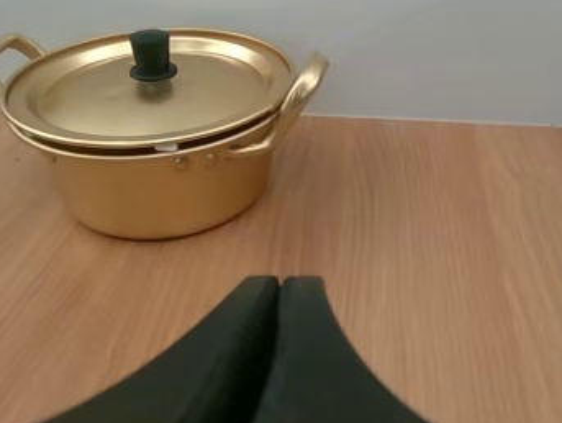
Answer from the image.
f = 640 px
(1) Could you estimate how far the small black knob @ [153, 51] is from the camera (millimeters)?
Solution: 366 mm
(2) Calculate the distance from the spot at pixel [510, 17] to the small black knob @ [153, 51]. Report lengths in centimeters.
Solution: 24.8 cm
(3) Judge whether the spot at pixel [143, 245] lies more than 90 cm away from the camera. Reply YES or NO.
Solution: NO
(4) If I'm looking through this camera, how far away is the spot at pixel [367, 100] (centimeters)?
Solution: 48.8 cm
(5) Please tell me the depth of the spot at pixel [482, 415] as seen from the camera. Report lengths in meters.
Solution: 0.269 m
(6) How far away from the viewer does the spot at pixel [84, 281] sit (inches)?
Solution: 14.0 in
